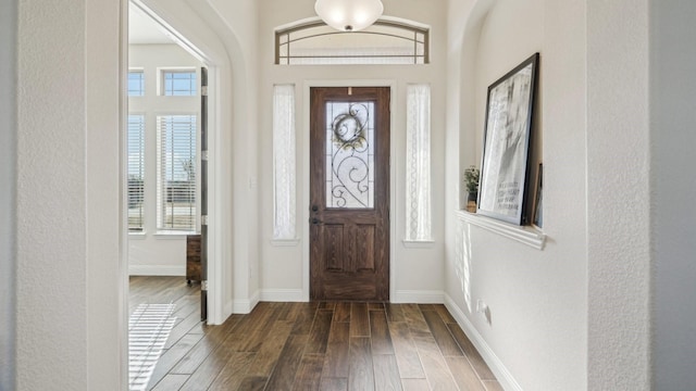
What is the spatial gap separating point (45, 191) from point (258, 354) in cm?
192

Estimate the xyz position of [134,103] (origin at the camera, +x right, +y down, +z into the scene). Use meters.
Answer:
(-3.06, -1.32, 5.05)

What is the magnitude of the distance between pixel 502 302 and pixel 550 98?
4.17 feet

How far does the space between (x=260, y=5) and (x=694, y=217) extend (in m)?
4.08

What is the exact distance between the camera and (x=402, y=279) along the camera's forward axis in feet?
12.5

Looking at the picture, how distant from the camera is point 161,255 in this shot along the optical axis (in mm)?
5047

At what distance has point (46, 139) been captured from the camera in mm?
1136

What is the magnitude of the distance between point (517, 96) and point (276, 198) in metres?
2.56

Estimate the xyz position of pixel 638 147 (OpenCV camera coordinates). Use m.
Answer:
(0.80, -0.13, 0.96)

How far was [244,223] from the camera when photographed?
3439mm

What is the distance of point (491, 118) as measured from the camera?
2.71 meters

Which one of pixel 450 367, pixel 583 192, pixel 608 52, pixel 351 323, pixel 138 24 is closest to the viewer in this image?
pixel 608 52

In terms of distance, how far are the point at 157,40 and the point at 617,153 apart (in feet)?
18.7

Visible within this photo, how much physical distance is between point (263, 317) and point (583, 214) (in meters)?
2.83

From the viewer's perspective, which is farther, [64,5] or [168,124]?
[168,124]

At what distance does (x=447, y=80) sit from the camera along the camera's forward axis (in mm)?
3732

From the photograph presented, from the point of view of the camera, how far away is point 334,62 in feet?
12.8

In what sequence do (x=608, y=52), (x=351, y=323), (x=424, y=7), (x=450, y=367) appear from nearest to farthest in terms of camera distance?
1. (x=608, y=52)
2. (x=450, y=367)
3. (x=351, y=323)
4. (x=424, y=7)

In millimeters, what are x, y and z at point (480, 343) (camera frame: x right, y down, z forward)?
(980, 1101, 2617)

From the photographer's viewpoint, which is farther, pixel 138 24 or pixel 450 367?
pixel 138 24

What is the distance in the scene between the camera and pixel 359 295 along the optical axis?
3855 mm

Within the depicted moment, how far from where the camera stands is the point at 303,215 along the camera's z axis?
151 inches

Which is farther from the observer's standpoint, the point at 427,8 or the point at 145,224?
the point at 145,224
